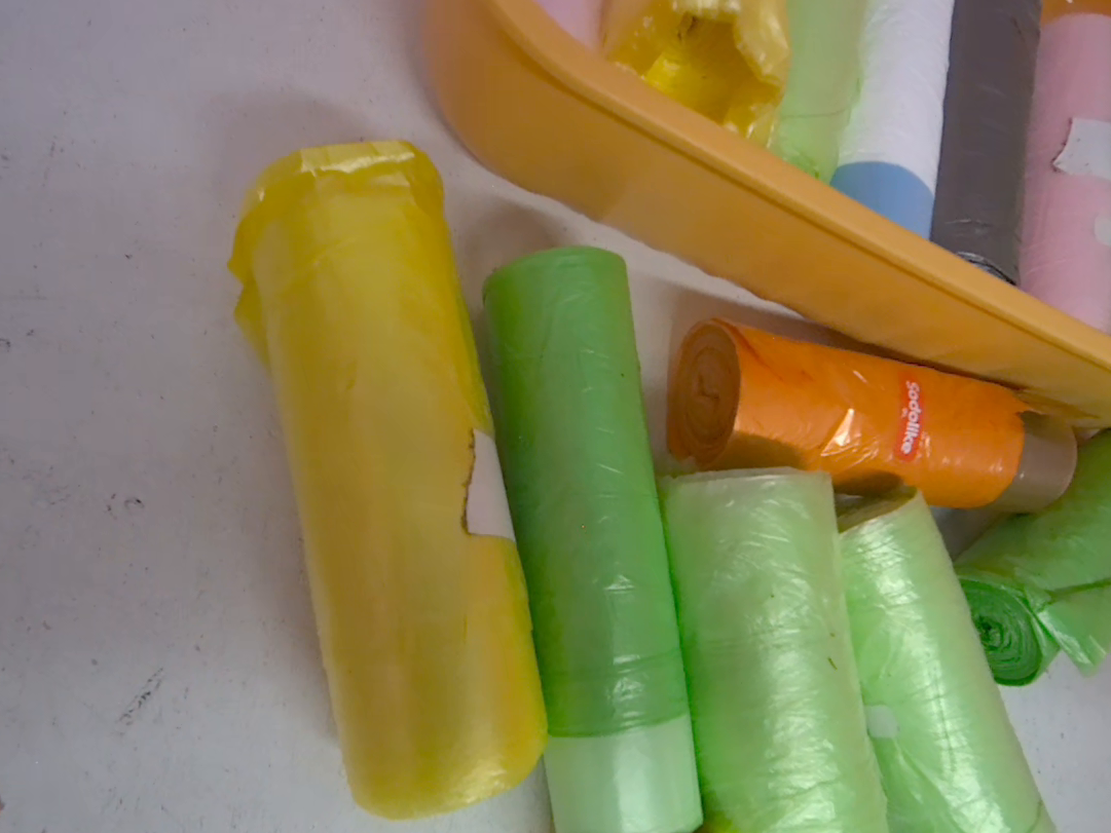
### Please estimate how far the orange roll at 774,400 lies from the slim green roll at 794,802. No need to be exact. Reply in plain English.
The actual distance between the orange roll at 774,400 and the slim green roll at 794,802 is close to 10 cm.

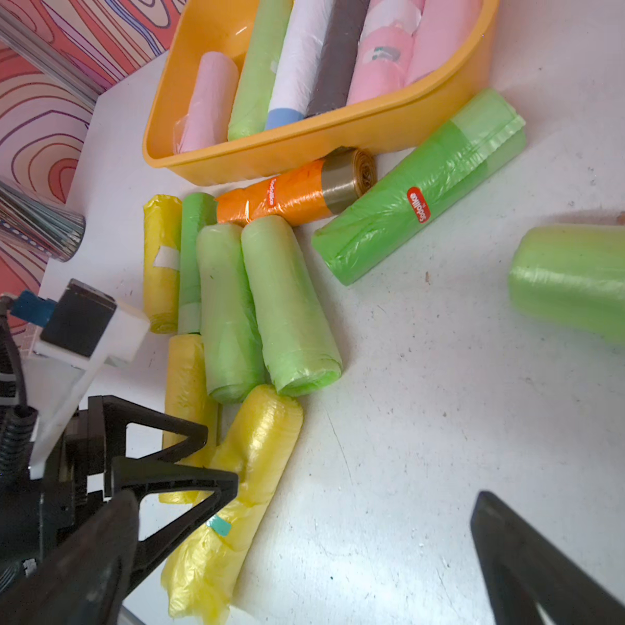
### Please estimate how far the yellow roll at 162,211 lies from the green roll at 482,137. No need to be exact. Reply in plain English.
The actual distance between the yellow roll at 162,211 and the green roll at 482,137 is close to 32 cm.

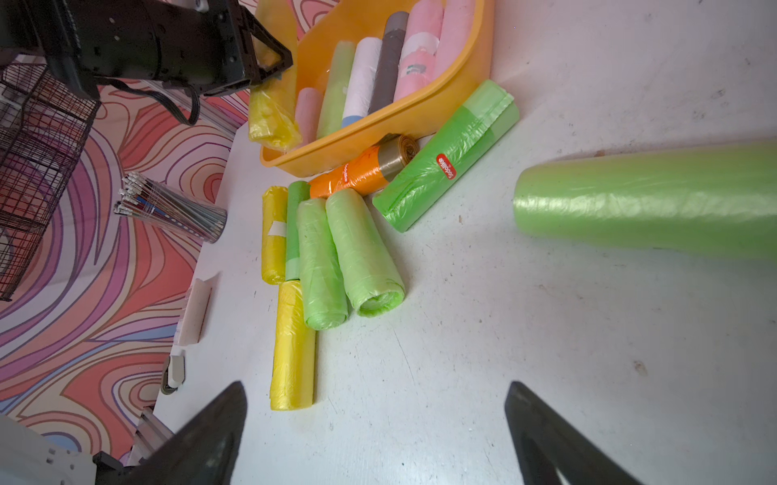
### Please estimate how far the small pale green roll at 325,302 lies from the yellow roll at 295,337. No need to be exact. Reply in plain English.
The actual distance between the small pale green roll at 325,302 and the yellow roll at 295,337 is close to 6 cm.

